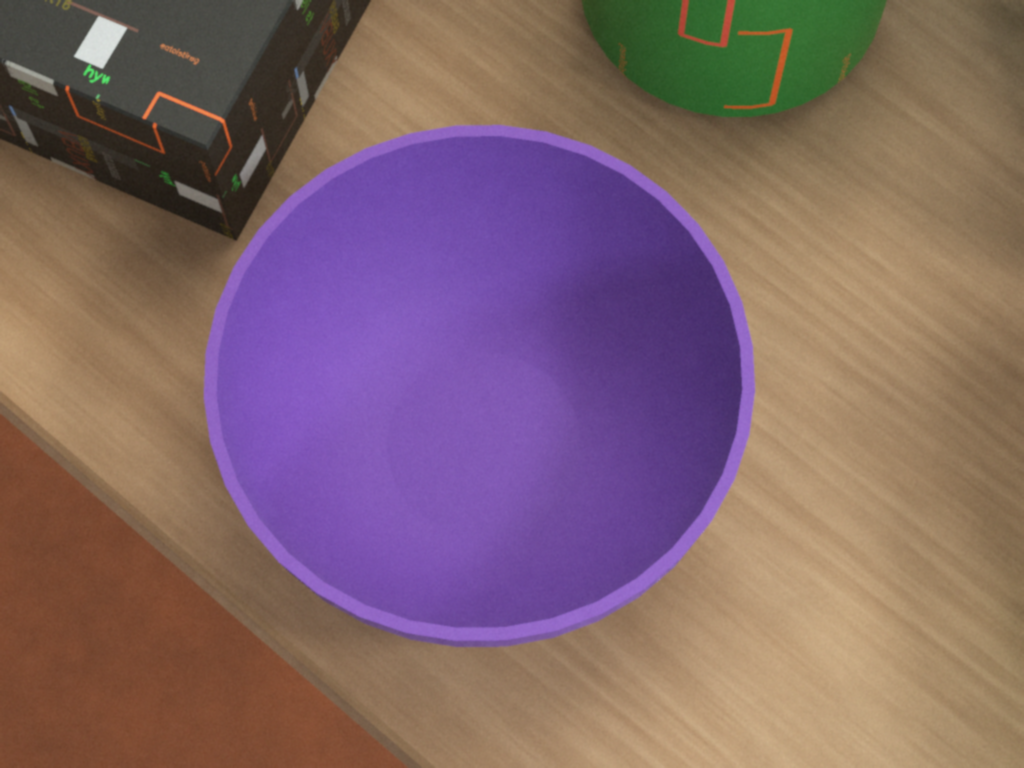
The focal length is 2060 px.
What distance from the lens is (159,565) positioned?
147.0cm

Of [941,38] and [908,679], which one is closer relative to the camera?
[908,679]

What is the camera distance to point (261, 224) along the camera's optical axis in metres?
0.56

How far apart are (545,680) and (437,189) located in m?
0.13

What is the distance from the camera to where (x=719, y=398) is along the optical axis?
0.50m

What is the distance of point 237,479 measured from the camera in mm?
478

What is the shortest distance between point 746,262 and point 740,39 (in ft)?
0.21

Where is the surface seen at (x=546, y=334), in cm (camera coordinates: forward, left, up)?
(54.4, -0.9, 1.3)

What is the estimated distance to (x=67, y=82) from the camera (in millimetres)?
514

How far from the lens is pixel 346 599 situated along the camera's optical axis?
1.531ft

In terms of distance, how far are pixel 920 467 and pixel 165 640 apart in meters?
0.99

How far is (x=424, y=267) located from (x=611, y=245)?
50 millimetres

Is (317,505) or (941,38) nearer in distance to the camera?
(317,505)

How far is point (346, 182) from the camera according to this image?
50.8cm

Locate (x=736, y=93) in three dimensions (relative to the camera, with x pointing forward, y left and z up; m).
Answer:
(0.553, -0.060, 0.078)

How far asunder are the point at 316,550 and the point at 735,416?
10.7cm

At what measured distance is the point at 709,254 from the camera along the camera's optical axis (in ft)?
1.63

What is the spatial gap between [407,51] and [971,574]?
8.34 inches

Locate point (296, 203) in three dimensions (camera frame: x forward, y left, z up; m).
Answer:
(0.501, 0.052, 0.044)

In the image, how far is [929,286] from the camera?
0.56m
